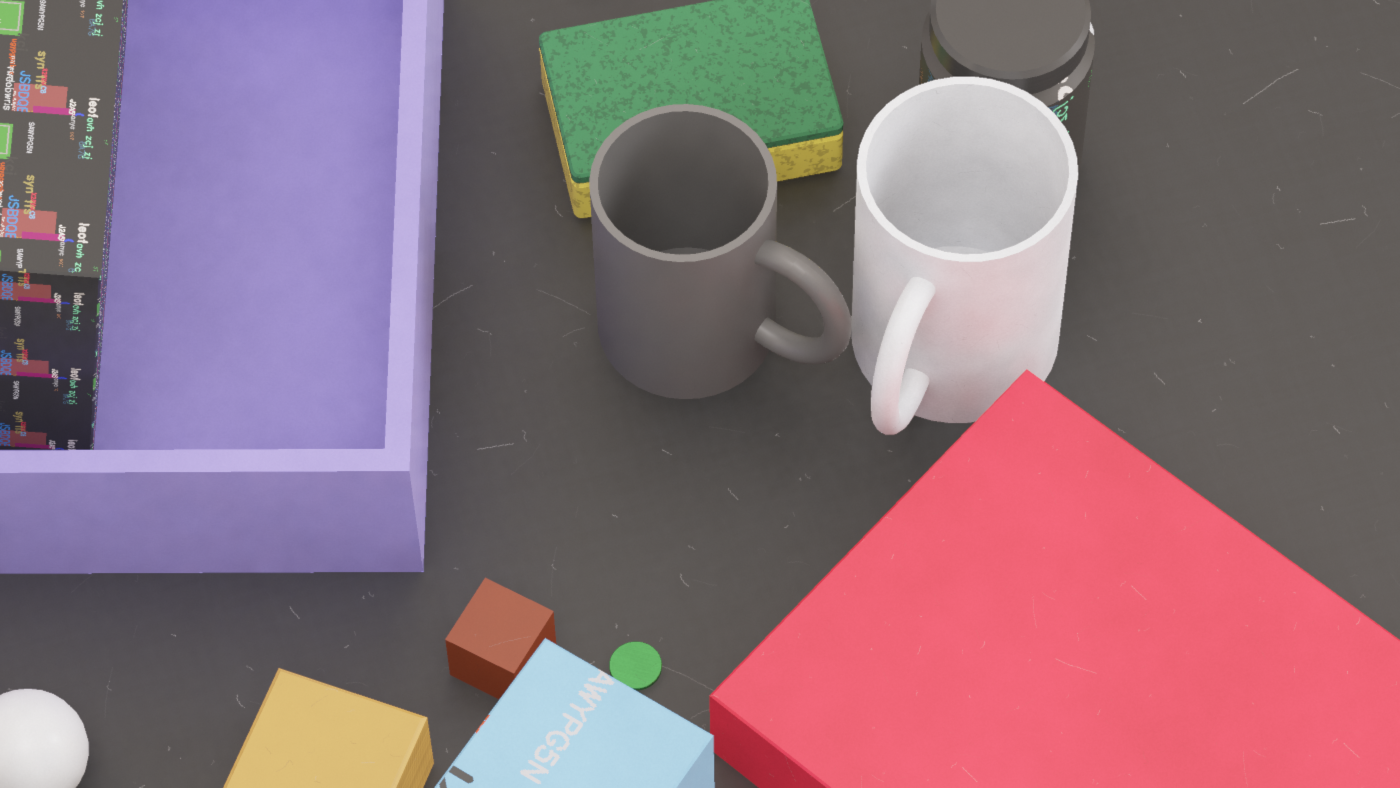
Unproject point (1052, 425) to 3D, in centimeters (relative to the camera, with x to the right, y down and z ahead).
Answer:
(12.6, 1.1, 159.2)

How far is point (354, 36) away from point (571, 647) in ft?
0.913

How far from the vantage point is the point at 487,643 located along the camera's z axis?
1569 mm

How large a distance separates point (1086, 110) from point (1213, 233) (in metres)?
0.073

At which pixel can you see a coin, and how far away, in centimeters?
(636, 665), 159.3 centimeters

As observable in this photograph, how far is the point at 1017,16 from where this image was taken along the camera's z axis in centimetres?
161.4

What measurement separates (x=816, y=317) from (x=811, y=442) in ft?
0.176

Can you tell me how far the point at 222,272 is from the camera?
5.501ft

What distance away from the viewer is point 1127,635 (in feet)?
5.084

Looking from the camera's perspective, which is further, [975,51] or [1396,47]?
[1396,47]

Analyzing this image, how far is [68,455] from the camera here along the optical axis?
1.555 metres

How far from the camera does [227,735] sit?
158.3 cm

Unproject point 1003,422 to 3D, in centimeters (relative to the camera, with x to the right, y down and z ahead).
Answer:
(10.8, 1.0, 159.3)

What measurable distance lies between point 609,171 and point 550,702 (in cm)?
30.2

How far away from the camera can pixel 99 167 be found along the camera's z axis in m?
1.512

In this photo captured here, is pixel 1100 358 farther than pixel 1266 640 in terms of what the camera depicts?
Yes

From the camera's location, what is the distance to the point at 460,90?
172.0cm
